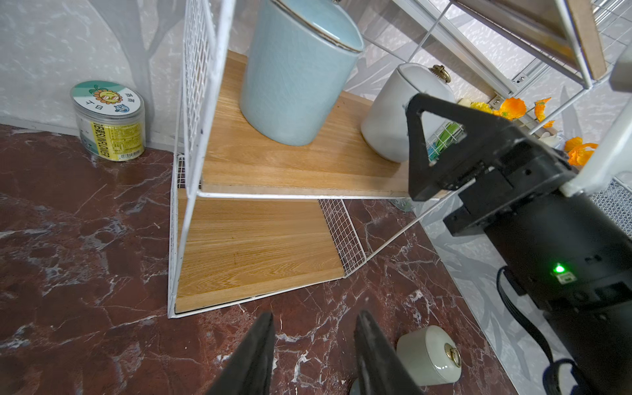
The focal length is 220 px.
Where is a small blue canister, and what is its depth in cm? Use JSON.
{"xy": [308, 44], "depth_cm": 14.1}
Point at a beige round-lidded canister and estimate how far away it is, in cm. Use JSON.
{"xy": [429, 354], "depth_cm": 35.4}
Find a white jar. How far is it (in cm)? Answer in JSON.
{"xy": [385, 126], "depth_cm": 24.3}
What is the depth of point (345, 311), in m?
0.414
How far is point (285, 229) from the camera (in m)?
0.441
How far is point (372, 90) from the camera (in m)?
0.512
